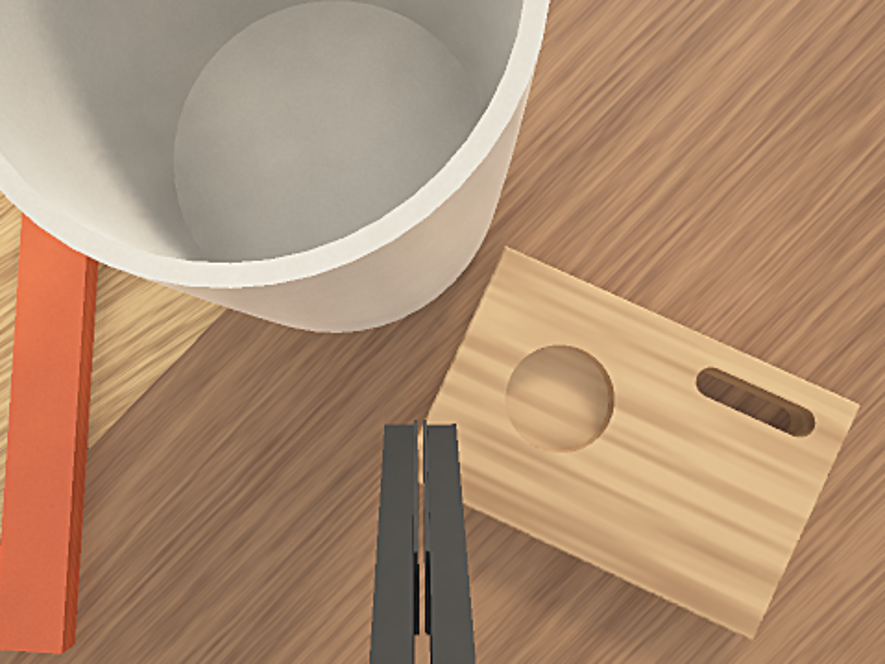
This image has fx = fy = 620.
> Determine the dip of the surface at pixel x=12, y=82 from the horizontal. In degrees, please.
90°.
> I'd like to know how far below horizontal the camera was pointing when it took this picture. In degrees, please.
85°.
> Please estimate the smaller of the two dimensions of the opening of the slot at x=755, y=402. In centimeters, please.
0.8 cm.
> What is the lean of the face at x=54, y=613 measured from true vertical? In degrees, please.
88°.
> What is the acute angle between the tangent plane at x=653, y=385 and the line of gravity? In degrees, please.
90°.
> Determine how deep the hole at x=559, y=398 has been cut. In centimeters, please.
0.6 cm.
